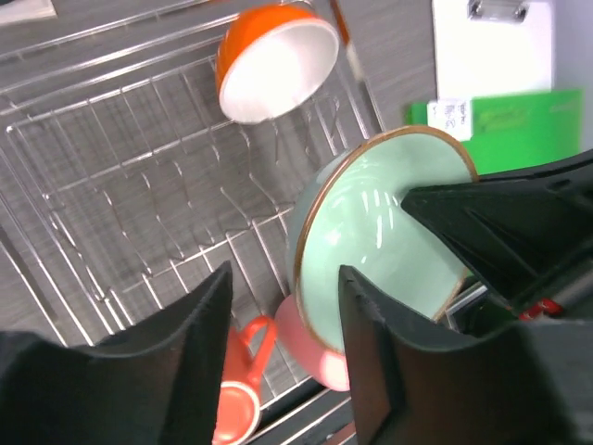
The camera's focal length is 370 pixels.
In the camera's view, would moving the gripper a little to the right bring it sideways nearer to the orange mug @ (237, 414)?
No
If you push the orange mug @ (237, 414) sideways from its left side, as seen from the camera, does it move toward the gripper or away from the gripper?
Toward the gripper
